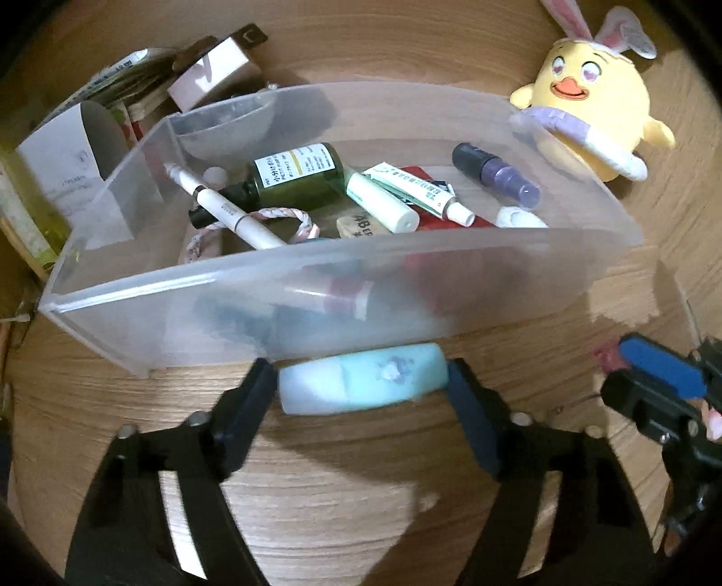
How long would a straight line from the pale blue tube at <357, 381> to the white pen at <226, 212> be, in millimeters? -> 102 mm
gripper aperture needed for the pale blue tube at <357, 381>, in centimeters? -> 2.4 cm
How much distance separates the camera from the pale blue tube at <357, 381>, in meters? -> 0.108 m
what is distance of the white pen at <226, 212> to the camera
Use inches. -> 4.9 in
